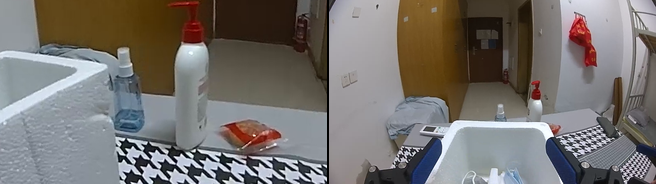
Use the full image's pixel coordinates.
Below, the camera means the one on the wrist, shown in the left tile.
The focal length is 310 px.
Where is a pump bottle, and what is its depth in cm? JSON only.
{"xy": [191, 87], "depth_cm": 39.1}
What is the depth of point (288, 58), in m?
3.162
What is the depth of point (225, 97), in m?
2.355
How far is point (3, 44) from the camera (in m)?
1.437
